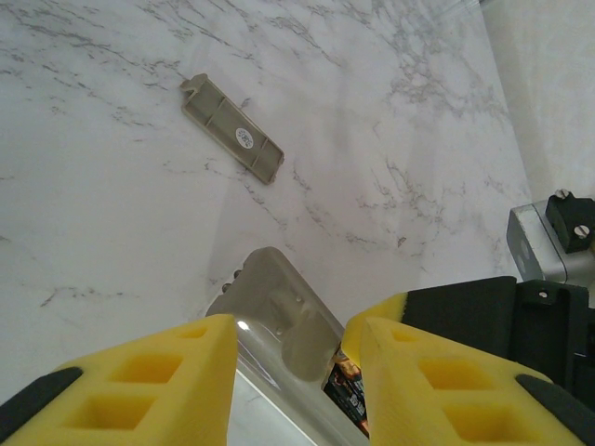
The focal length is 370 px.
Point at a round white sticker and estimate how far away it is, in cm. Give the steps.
Location: (243, 135)
Edge pixels: (236, 130), (252, 146)
Span in pixels = √((252 - 236)² + (146 - 130)²) = 23 px
Real span ≈ 1.1 cm
Depth = focal length × real span / span in pixels = 370 × 1.1 / 23 = 17.7 cm
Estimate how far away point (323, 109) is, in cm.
23.5
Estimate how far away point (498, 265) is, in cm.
39.6
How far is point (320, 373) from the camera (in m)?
0.154
